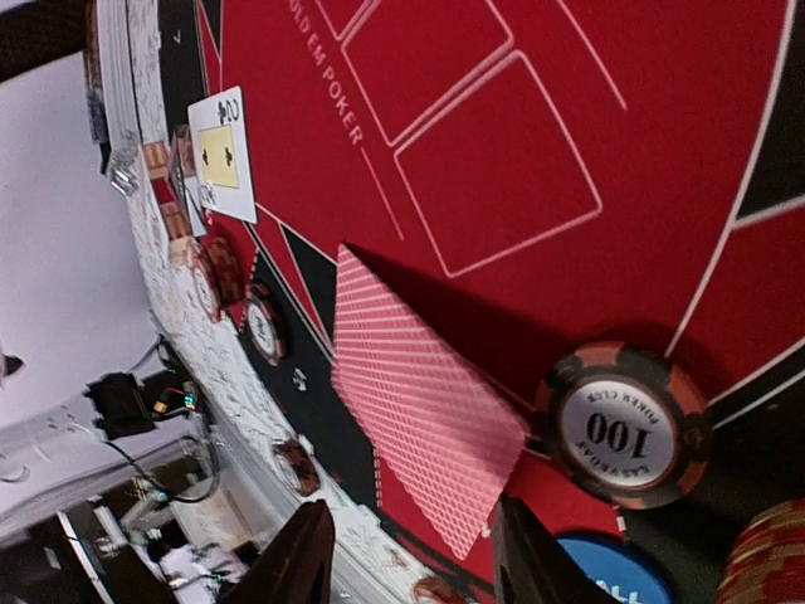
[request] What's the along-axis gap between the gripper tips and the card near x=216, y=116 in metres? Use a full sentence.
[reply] The gripper's remaining advance to be level with the card near x=216, y=116 is 0.14 metres.
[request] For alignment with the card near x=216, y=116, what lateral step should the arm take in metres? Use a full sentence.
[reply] The left/right displacement of the card near x=216, y=116 relative to the tool tip is 0.09 metres left.
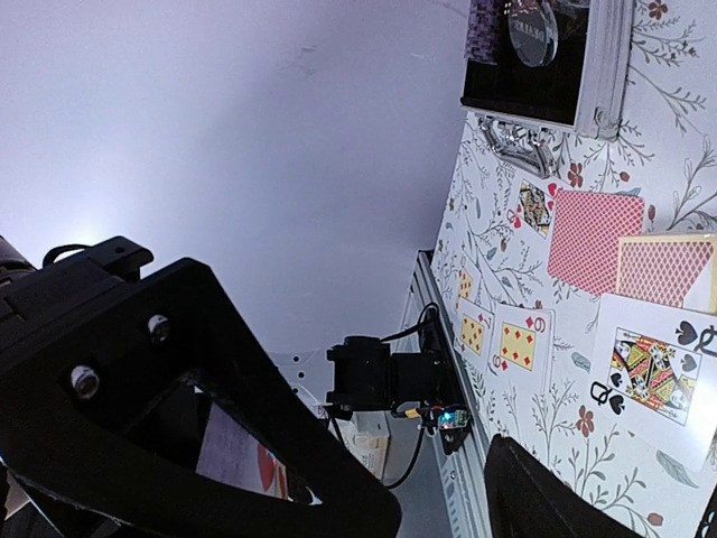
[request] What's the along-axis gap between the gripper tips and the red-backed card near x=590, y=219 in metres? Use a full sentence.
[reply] The gripper's remaining advance to be level with the red-backed card near x=590, y=219 is 0.14 metres.
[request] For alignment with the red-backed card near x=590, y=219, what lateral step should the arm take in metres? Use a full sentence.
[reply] The left/right displacement of the red-backed card near x=590, y=219 relative to the tool tip is 0.15 metres right.
